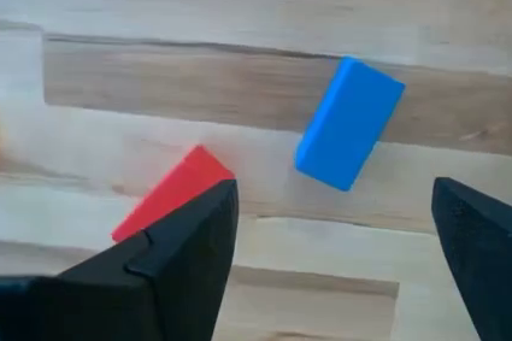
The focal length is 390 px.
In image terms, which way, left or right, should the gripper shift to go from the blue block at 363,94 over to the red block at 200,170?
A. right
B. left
B. left
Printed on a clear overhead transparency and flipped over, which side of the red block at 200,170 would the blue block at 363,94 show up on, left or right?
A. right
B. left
B. left
